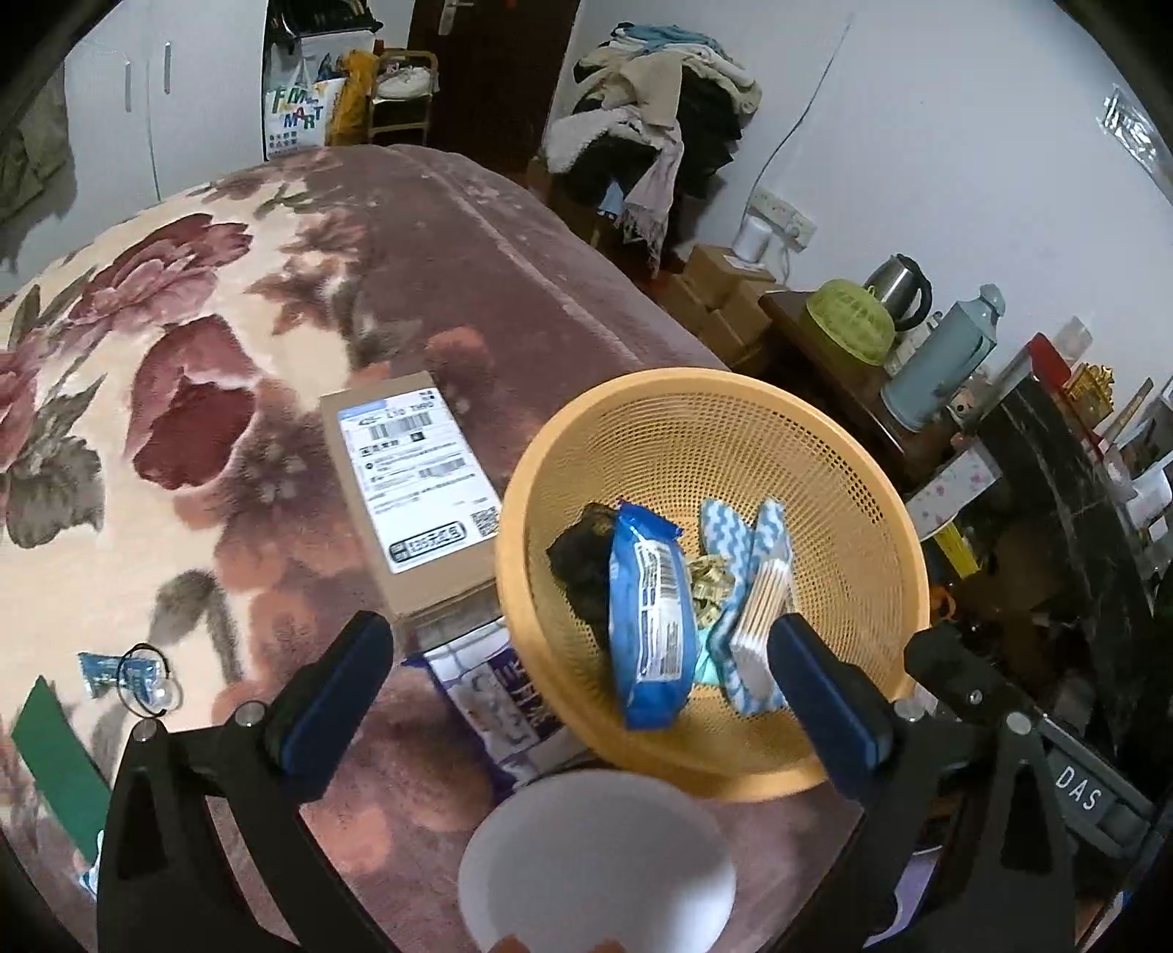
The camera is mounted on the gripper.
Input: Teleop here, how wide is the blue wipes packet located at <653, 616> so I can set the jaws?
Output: 1.8 inches
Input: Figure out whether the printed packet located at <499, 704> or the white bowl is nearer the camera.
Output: The white bowl
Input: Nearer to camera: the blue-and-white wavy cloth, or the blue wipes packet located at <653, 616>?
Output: The blue wipes packet
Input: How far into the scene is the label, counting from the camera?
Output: 10.0 inches
